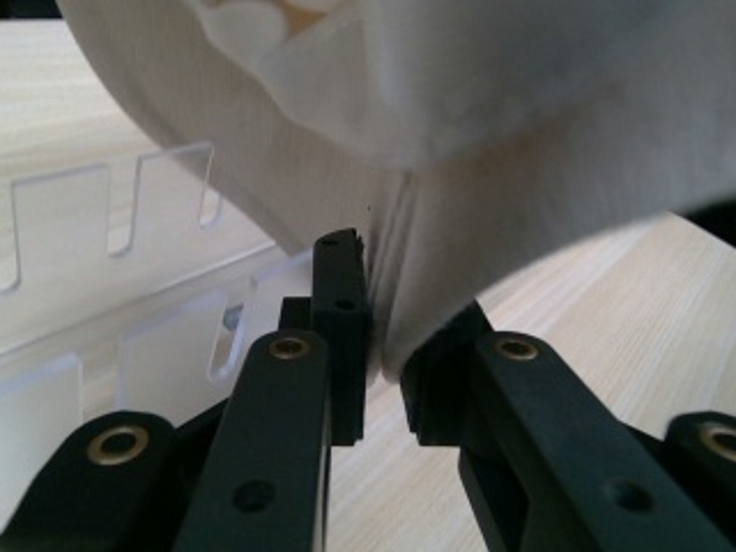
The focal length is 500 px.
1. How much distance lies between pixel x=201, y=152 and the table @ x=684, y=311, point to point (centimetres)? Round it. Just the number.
31
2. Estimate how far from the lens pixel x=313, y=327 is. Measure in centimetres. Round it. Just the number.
8
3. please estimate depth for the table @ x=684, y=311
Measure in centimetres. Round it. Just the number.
33
